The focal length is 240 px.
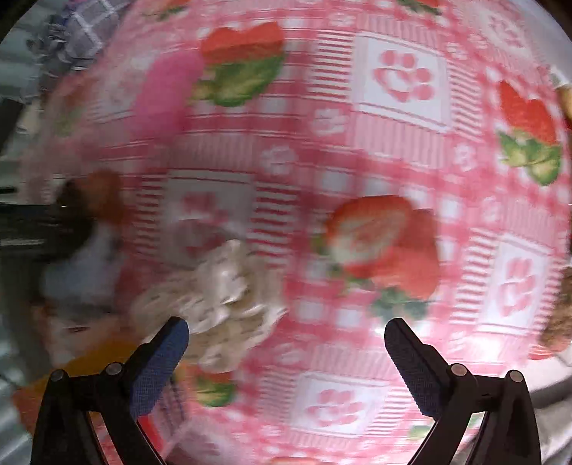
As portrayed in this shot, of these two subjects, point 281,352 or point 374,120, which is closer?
point 374,120

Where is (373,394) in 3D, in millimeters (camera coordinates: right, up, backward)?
(69, -125, -142)

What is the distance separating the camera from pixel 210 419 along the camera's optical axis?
17.5cm

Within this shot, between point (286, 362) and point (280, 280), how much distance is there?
64mm

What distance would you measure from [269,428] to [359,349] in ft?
0.40

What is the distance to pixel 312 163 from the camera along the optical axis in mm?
140

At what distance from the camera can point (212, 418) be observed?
17.5 cm

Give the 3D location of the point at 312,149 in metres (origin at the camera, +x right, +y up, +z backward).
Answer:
(0.016, 0.052, -0.139)

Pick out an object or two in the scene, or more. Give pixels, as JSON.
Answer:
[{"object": "cream scrunchie", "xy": [217, 299]}]

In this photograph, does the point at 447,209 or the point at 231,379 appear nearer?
the point at 447,209

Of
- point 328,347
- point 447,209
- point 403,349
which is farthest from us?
point 328,347

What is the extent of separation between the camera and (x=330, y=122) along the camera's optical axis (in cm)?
13.5

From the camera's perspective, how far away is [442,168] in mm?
124

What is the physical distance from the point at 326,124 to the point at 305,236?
2.85 inches

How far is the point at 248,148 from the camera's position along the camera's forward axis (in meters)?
0.15

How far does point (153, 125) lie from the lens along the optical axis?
0.16m

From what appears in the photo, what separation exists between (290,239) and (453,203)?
0.361 feet

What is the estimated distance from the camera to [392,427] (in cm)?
14.1
